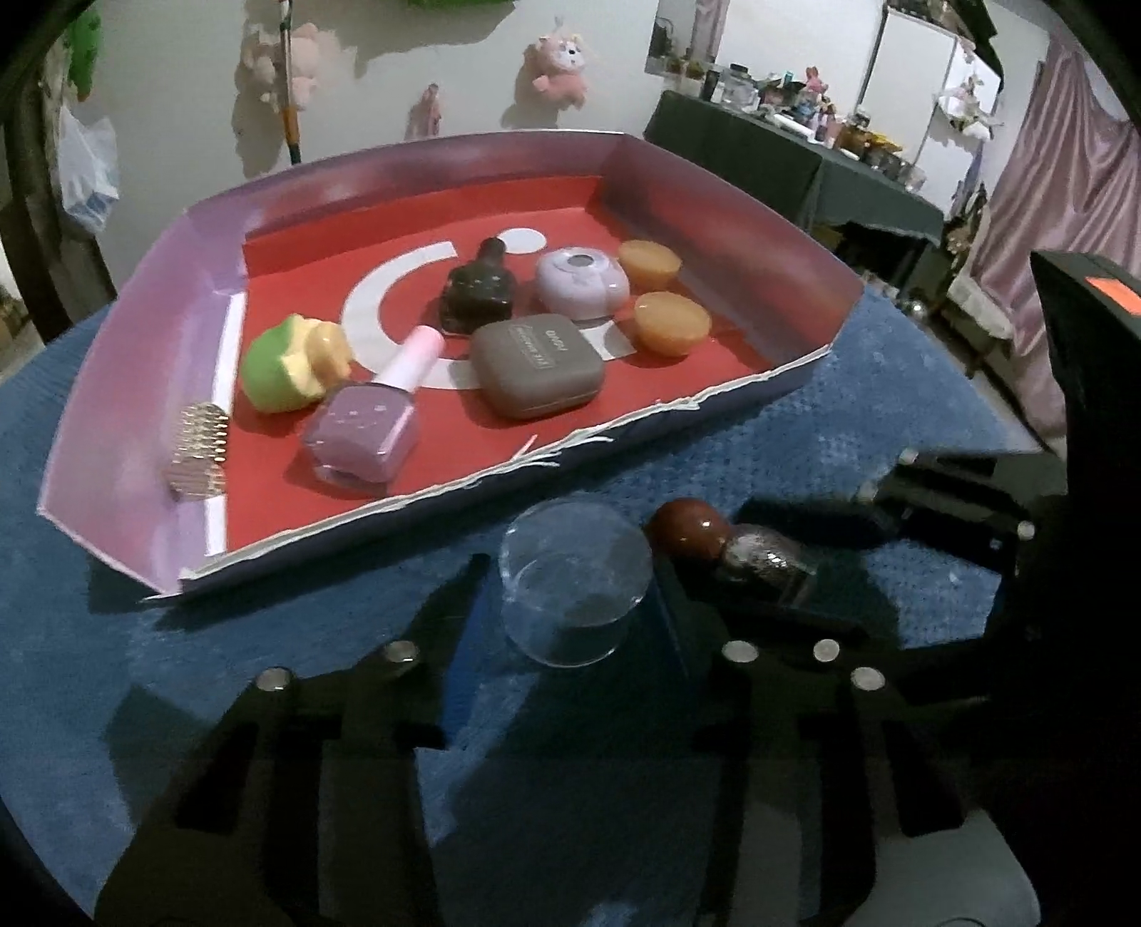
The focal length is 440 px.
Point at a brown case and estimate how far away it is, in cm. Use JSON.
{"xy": [539, 367], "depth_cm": 16.4}
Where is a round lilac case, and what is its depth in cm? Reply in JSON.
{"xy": [582, 282], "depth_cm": 19.8}
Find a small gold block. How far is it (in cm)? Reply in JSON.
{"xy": [200, 456], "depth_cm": 12.0}
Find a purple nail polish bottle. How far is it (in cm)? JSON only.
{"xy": [367, 421], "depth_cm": 13.4}
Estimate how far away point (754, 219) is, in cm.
20.4
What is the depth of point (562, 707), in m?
0.112
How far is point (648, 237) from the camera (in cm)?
27.9
